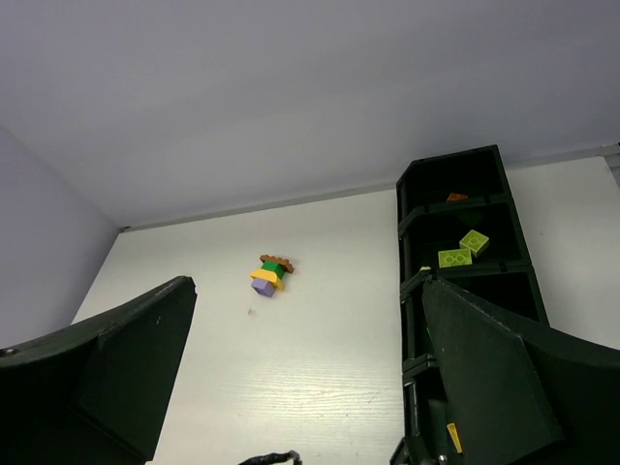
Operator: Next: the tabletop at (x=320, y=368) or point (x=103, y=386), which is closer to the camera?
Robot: Point (x=103, y=386)
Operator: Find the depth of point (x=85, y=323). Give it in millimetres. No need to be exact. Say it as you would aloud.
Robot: Ninety-eight millimetres
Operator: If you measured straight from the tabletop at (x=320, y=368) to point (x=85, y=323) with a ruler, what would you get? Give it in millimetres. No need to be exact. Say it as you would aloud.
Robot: Five hundred twenty-six millimetres
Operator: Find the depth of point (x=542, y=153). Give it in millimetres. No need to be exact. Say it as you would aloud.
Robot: Six hundred eighty-one millimetres
